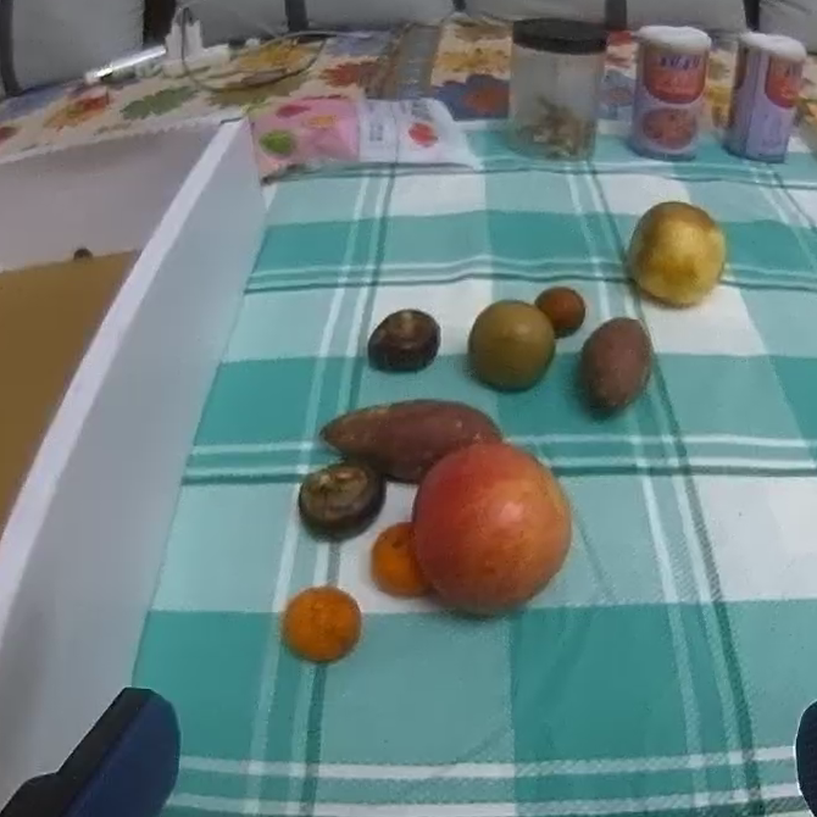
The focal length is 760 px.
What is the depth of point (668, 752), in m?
0.275
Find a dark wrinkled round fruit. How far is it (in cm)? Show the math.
Position in the image: (340, 498)
Opposite edges: (298, 499), (383, 499)
Size in the image = 383 − 298 = 85 px
Actual size ≈ 4.0 cm
Distance = focal length × actual size ÷ size in the image = 760 × 4.0 ÷ 85 = 35.8 cm
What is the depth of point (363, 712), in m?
0.290
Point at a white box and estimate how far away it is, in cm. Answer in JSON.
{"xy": [55, 620], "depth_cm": 23.4}
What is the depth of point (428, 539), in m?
0.291
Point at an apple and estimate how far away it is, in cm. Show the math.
Position in the image: (489, 515)
Opposite edges: (451, 453), (527, 598)
Size in the image = √((527 − 451)² + (598 − 453)²) = 164 px
Actual size ≈ 6.5 cm
Distance = focal length × actual size ÷ size in the image = 760 × 6.5 ÷ 164 = 30.1 cm
